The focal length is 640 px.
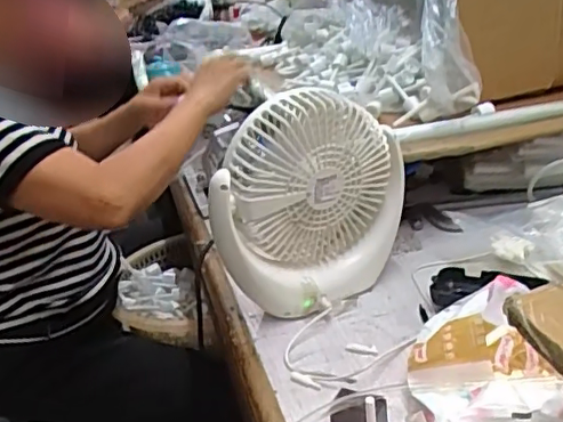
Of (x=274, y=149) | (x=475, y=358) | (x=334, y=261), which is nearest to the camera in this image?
(x=475, y=358)

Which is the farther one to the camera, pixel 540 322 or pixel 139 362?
pixel 139 362

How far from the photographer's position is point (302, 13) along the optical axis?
117.2 centimetres

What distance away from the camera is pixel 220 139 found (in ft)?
2.915

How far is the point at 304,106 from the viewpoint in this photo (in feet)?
1.936

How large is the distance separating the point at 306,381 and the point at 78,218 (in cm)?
33.5

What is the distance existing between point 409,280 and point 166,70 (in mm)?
990

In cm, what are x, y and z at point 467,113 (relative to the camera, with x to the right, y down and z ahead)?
(22.7, -11.9, 77.4)

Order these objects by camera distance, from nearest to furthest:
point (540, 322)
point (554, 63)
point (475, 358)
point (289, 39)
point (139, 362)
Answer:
point (540, 322), point (475, 358), point (554, 63), point (139, 362), point (289, 39)

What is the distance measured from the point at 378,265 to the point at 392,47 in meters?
0.353

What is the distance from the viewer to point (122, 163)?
29.69 inches

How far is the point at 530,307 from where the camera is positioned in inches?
14.61

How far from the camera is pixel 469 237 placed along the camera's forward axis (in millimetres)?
754

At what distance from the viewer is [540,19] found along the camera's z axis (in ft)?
2.678

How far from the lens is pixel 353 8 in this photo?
3.220 feet

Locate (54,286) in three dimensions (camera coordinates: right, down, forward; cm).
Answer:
(-31.4, 10.5, 90.5)

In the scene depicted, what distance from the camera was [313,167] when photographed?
1.932ft

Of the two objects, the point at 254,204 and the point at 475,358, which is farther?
the point at 254,204

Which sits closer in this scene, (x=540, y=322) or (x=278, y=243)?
(x=540, y=322)

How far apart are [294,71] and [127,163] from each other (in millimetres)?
401

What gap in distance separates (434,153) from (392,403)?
0.308m

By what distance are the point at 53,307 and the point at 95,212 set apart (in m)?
0.249

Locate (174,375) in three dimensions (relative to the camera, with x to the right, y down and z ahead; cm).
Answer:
(-16.0, 24.6, 97.2)
